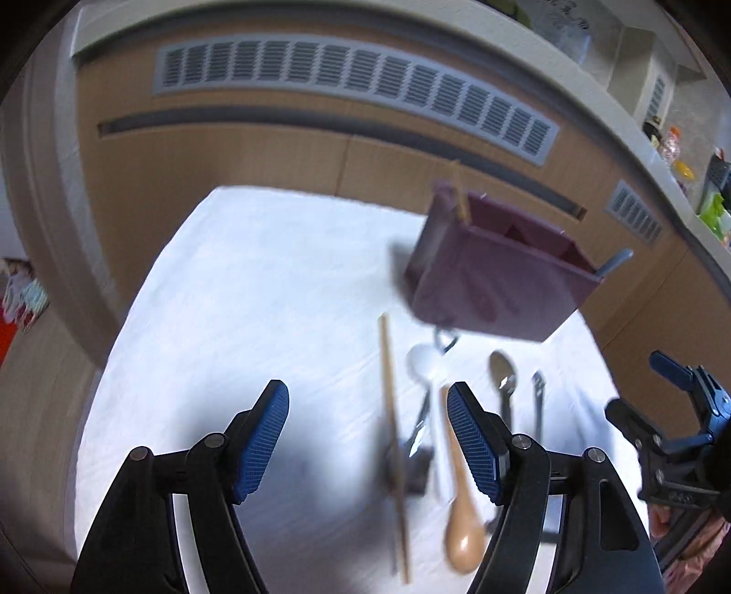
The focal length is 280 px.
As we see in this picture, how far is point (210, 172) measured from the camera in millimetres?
334

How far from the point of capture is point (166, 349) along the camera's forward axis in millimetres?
171

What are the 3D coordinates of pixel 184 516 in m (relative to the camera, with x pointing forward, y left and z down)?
(0.105, 0.107, 0.122)

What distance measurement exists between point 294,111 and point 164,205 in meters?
0.268

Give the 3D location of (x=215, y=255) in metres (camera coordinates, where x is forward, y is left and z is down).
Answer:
(0.244, 0.148, -0.053)

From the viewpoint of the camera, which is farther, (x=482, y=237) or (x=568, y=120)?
(x=568, y=120)

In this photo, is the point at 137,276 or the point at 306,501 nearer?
the point at 306,501

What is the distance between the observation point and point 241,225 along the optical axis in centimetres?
28.4

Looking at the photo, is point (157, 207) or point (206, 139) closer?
point (206, 139)

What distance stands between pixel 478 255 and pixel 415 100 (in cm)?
24.2

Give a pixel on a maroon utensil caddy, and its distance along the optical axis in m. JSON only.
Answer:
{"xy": [498, 278], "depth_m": 0.210}

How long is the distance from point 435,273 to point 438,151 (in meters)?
0.231

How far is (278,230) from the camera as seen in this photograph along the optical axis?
29.5cm

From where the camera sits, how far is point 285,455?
15.2 cm

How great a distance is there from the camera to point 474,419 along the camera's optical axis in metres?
0.083

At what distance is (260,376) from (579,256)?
1.098 ft

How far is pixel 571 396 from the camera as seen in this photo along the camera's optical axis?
239mm

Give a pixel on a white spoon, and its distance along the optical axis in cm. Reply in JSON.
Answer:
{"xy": [422, 361], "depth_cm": 22.7}

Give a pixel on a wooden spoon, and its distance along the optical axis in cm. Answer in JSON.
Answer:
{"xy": [461, 516], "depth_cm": 14.0}

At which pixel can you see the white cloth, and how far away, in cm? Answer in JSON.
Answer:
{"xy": [256, 292], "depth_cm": 23.0}

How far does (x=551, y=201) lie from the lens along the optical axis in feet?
1.272
